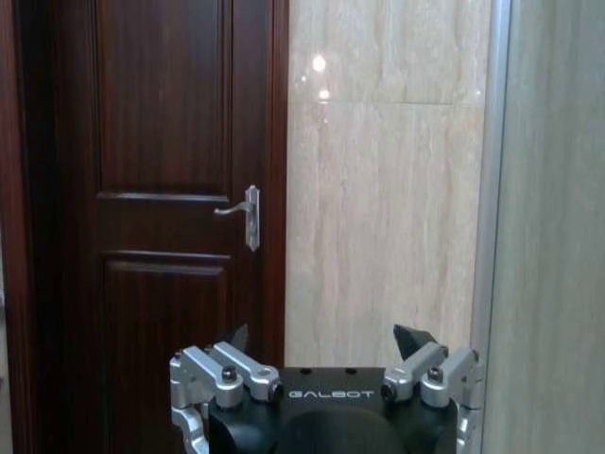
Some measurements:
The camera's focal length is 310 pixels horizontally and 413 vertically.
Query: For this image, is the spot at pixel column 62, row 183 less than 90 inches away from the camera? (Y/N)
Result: Y
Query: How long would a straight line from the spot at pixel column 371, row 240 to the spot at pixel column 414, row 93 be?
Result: 11.9 inches or so.
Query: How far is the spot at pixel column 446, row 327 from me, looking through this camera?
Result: That's 32.3 inches.
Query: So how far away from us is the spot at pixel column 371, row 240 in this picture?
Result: I'd estimate 32.2 inches.
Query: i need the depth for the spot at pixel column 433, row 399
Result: Estimated at 4.8 inches.
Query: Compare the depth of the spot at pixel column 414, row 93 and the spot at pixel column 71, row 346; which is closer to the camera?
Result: the spot at pixel column 414, row 93
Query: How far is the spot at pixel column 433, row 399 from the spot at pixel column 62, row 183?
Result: 47.5 inches or so.
